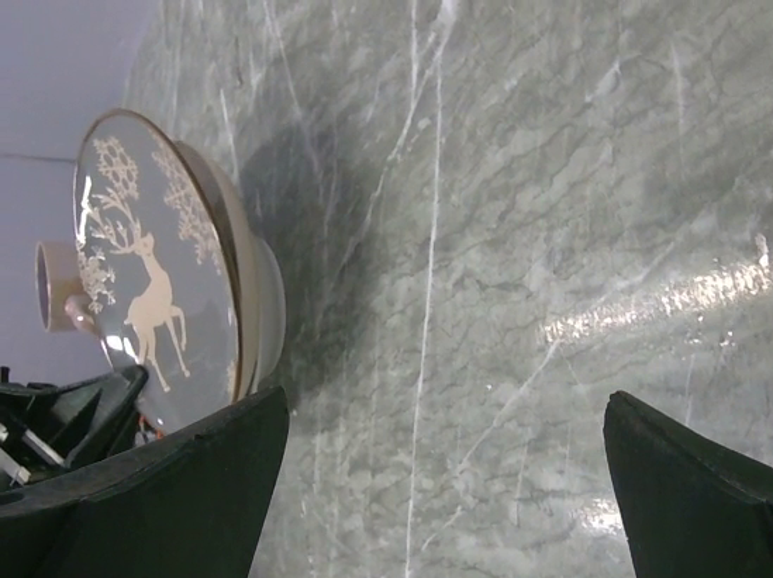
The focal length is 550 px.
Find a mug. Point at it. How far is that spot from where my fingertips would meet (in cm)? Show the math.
Where the fingertips would meet: at (441, 403), depth ≈ 14.9 cm
Mug: at (64, 301), depth ≈ 48.7 cm
Ahead = object depth - fingertip depth = 48.7 - 14.9 = 33.8 cm
Right of the fingertips ≈ -34.9 cm
Down from the fingertips ≈ -4.8 cm
Straight-line distance = √(ahead² + right² + down²) = √(33.8² + (-34.9)² + (-4.8)²) = 48.8 cm
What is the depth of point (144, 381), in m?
0.401
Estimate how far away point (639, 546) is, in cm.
12.0
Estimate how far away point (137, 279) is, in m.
0.378
